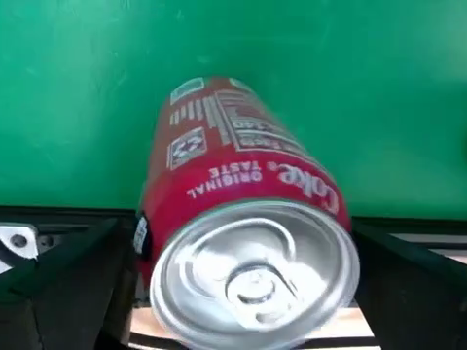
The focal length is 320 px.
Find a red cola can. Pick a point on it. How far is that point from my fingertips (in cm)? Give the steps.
Where the fingertips would meet: pixel (228, 233), depth ≈ 11.0 cm
Red cola can: pixel (245, 248), depth ≈ 7.3 cm
Forward = object depth − fingertip depth = 7.3 − 11.0 = -3.7 cm
Right of the fingertips ≈ 0.1 cm
Down from the fingertips ≈ -0.3 cm
Distance = √(forward² + right² + down²) = √((-3.7)² + 0.1² + (-0.3)²) = 3.7 cm
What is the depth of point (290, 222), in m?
0.072
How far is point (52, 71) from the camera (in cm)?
14.7
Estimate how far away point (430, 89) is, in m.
0.176
